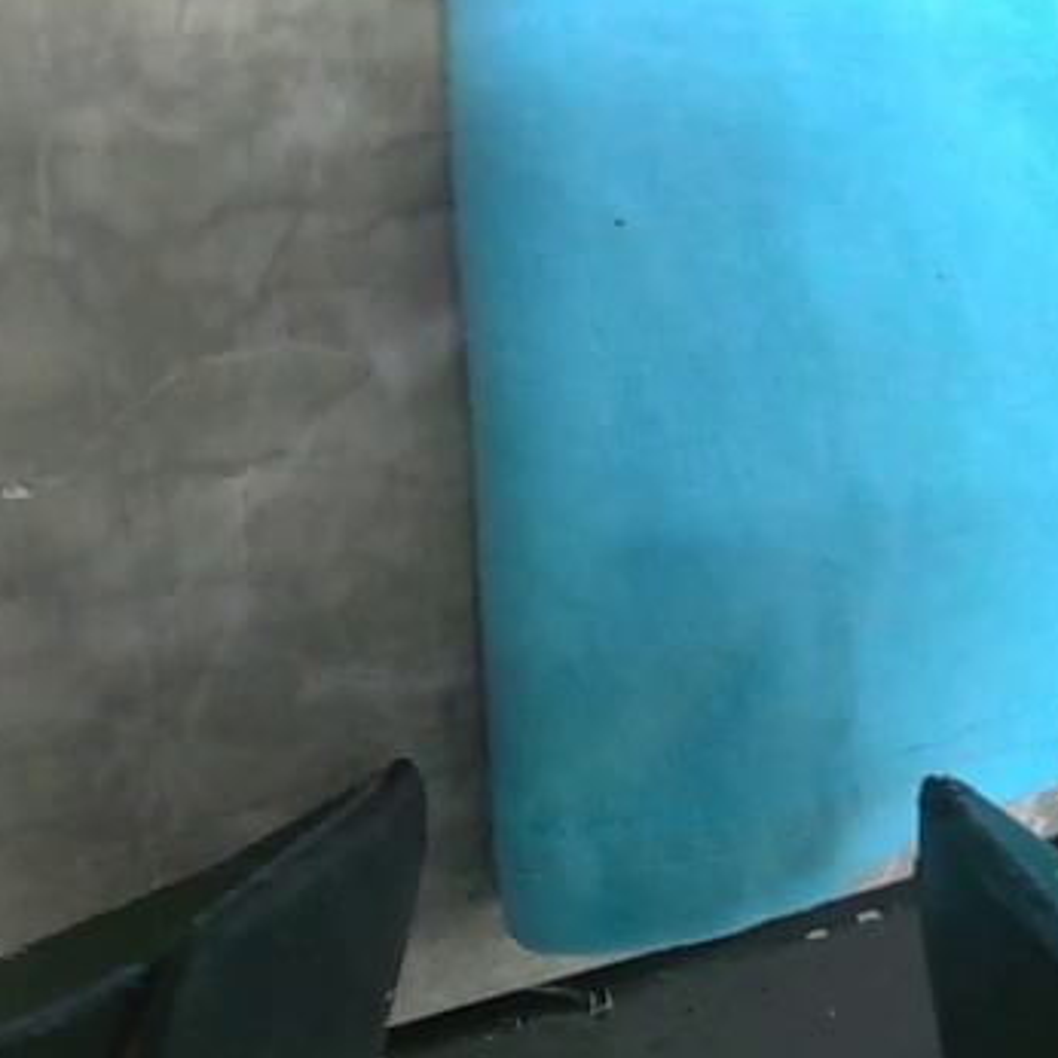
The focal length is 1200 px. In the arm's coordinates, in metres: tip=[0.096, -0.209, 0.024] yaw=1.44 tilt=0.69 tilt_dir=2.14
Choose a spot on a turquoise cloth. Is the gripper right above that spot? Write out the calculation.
Turquoise cloth: pixel (967, 292)
Where the gripper would land: (621, 758)
Error right in the image ≈ 0.057 m
Error up in the image ≈ 0.054 m
Image right, in the arm's axes = (cos(yaw), sin(yaw)) = (cos(1.44), sin(1.44)) = (0.130, 0.991)
Image up, in the arm's axes = (-sin(yaw), cos(yaw)) = (-0.991, 0.130)
Move = error right * image right + error up * image up = 0.057 * (0.130, 0.991) + 0.054 * (-0.991, 0.130) = (-0.046, 0.064) m
Target = tip + move = (0.096, -0.209) + (-0.046, 0.064) = (0.050, -0.145) m
Length of the move = sqrt((-0.046)^2 + 0.064^2) = 0.079 m
Lined up (within 0.02 m)? 0.079 >= 0.02, so no
